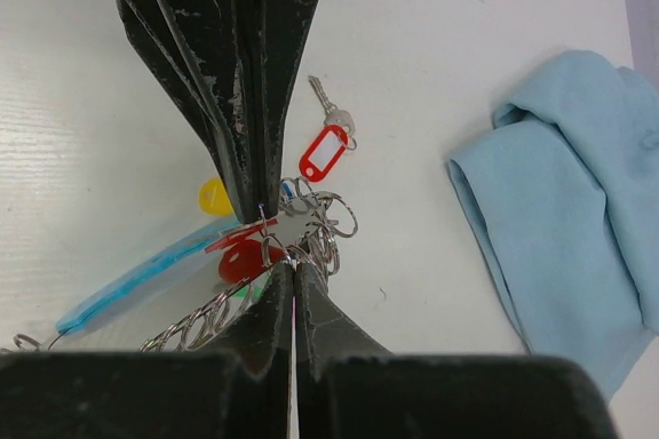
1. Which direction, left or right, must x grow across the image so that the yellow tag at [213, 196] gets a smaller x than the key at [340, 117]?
right
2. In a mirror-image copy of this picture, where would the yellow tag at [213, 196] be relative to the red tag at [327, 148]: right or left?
right
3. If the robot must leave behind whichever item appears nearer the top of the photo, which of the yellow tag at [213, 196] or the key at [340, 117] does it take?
the yellow tag
